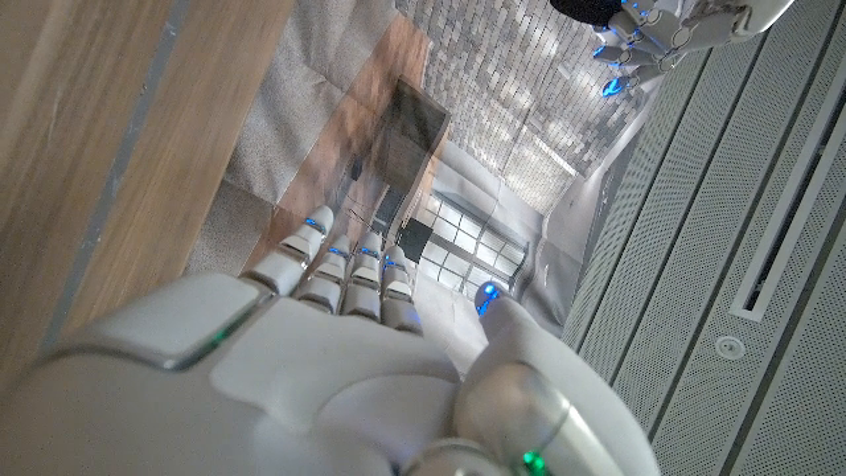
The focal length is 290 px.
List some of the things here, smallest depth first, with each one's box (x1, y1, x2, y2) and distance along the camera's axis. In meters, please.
- black monitor: [398, 218, 432, 263]; 0.604 m
- white framed window: [416, 196, 526, 300]; 0.651 m

